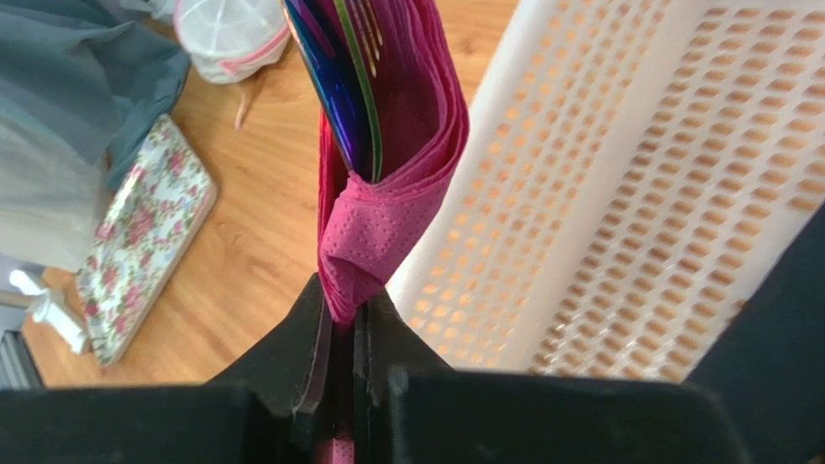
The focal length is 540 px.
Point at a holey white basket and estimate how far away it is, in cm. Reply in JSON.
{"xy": [678, 102], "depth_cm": 31.6}
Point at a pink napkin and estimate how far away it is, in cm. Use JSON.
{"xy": [377, 215], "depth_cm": 10.1}
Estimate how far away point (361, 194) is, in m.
0.10
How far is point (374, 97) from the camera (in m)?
0.10
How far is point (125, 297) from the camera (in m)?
0.72
